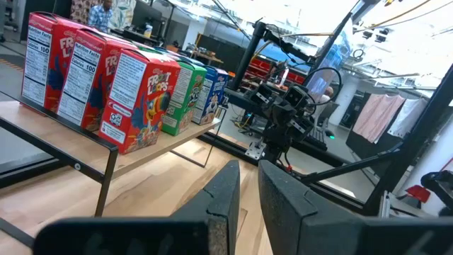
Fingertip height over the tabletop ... 26.8 cm
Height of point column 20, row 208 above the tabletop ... 0.0 cm
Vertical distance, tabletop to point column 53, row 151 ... 14.5 cm
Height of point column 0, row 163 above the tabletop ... 0.0 cm
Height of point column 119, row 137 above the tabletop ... 17.2 cm
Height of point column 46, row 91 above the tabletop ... 18.1 cm
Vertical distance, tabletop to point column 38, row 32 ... 24.5 cm
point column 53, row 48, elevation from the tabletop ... 23.5 cm
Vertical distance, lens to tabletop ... 31.2 cm
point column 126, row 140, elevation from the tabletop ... 17.1 cm
